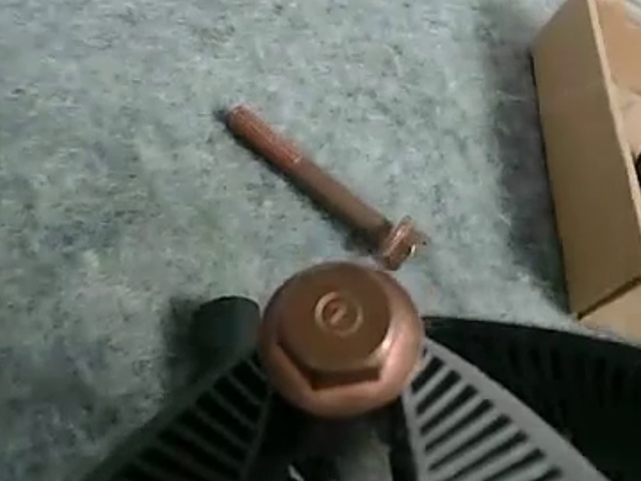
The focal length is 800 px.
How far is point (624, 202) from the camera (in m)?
0.282
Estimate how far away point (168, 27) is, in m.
0.266
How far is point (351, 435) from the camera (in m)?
0.109
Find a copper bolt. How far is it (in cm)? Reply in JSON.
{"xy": [394, 241], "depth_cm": 25.0}
